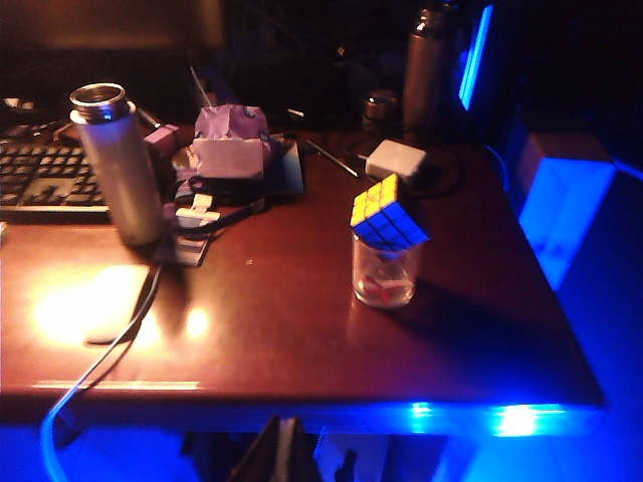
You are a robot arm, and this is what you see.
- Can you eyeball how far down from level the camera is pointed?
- ~42°
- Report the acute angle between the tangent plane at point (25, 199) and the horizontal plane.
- ~7°
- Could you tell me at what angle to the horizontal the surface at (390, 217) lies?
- ~87°
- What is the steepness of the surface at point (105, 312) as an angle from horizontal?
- ~5°
